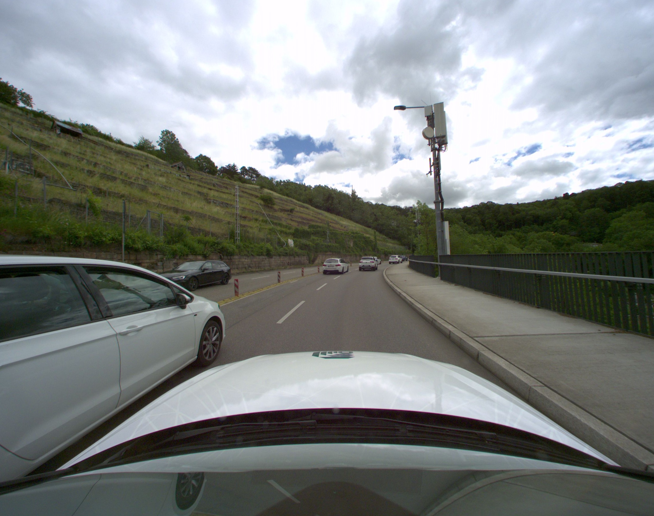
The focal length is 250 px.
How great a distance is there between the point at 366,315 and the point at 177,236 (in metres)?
16.3

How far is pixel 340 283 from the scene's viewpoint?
48.7 feet

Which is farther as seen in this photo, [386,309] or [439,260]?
[439,260]

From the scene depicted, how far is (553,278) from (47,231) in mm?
16421

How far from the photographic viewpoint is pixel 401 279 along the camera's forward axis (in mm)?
14525

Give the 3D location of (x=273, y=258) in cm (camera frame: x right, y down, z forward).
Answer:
(-651, -2, 3050)

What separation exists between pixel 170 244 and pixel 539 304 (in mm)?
19721

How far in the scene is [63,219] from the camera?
11.0 meters

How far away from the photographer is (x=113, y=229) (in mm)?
13361

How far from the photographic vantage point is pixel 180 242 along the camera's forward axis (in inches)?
689

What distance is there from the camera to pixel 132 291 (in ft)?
8.20

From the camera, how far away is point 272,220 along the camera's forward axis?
47722mm

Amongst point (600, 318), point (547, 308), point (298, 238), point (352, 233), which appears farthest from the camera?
point (352, 233)

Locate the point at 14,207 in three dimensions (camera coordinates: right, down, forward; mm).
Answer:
(-11900, -1925, 9628)

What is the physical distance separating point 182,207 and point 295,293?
2404 cm

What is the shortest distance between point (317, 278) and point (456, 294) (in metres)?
11.7

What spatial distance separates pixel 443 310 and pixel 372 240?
70.3 meters

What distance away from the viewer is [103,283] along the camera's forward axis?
2.21 m

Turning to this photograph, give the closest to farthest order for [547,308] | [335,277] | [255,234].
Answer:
[547,308], [335,277], [255,234]

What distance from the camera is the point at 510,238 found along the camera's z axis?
66911 millimetres

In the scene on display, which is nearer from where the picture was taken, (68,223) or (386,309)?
(386,309)

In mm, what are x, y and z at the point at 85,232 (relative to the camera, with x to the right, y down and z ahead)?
(-10789, -1120, 11267)

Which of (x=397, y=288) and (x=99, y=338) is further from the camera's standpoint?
(x=397, y=288)
